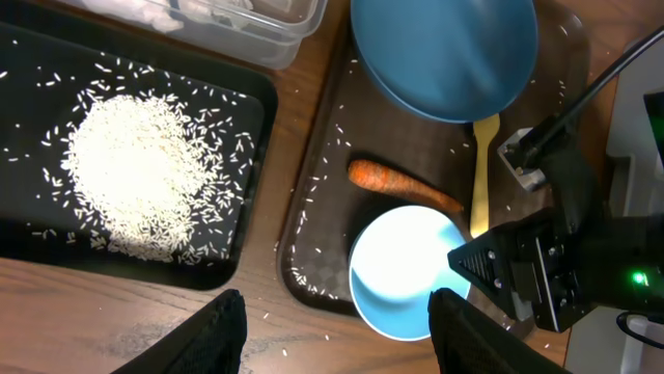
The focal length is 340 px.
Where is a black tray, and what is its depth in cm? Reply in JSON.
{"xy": [63, 43], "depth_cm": 28.7}
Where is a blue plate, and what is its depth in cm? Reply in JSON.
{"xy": [399, 268], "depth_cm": 34.1}
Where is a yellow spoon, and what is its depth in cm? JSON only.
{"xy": [482, 136], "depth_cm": 37.3}
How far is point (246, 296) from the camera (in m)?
0.31
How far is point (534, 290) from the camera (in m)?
0.21
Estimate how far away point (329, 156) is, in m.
0.34
